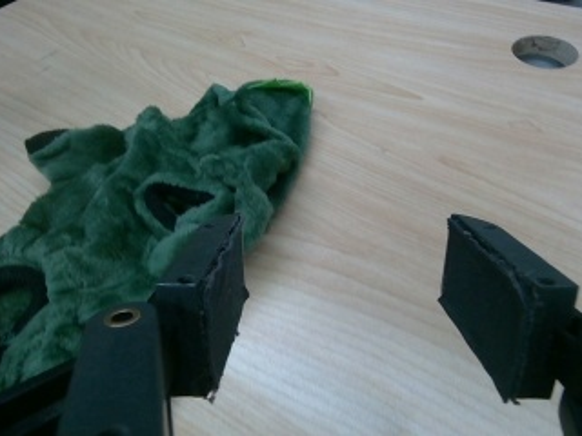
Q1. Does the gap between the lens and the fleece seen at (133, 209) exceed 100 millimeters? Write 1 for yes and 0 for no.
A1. 1

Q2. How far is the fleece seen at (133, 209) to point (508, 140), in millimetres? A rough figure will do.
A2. 236 millimeters

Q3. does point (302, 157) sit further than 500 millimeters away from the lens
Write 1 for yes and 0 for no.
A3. 0

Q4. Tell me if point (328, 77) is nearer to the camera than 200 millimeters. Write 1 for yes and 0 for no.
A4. 0

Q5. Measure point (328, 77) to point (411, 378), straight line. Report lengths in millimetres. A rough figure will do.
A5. 236 millimeters

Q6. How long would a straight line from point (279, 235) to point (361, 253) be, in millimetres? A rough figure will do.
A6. 48 millimeters

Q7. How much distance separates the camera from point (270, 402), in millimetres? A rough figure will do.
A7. 174 millimeters

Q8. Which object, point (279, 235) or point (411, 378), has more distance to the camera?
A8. point (279, 235)

